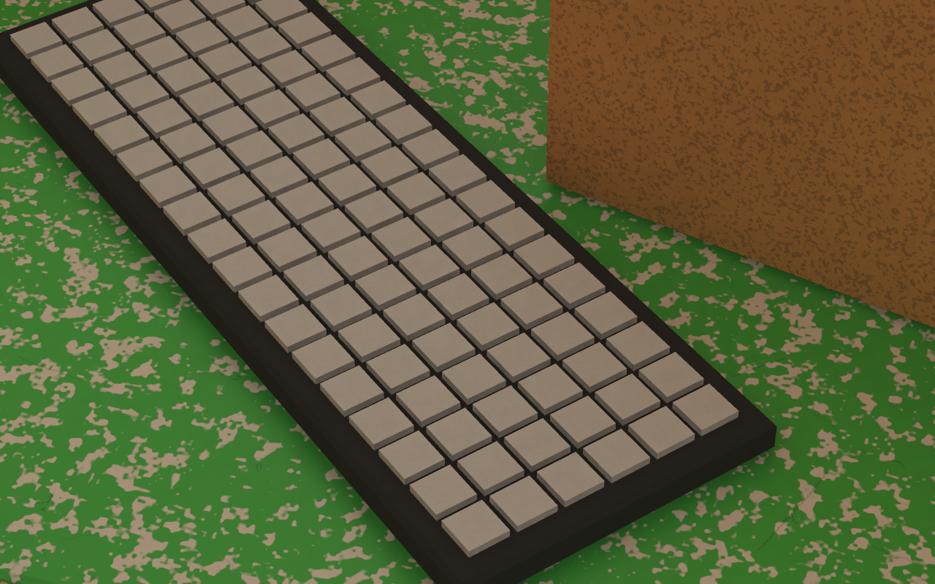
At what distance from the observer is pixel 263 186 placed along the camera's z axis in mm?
845

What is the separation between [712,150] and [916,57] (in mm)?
98

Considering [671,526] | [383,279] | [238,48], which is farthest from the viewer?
[238,48]

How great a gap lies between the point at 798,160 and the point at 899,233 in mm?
44

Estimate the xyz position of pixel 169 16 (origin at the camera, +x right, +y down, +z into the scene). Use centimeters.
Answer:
(-12.4, -11.5, 92.5)

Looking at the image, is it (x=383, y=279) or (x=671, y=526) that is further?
(x=383, y=279)

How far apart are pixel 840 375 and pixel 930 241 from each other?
5.7cm

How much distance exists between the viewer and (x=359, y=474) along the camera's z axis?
0.74 meters

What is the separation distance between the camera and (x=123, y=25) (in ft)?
3.02

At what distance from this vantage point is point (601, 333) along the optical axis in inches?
30.81

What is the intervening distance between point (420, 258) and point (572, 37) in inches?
3.89

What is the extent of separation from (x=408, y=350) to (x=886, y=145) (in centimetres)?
18.1

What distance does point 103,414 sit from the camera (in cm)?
77.8

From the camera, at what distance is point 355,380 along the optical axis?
766 mm

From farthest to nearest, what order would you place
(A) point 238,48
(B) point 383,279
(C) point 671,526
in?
(A) point 238,48, (B) point 383,279, (C) point 671,526

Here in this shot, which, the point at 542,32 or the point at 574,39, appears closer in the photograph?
the point at 574,39

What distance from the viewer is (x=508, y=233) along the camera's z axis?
82.2cm

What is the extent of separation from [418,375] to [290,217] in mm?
101

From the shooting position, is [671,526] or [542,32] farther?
[542,32]

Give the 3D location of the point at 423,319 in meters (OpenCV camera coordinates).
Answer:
(-0.016, 0.010, 0.788)

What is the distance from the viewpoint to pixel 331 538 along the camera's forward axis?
2.413 feet

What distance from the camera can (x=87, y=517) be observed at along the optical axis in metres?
0.74

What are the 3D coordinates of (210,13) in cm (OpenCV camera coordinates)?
(-10.8, -11.7, 92.7)
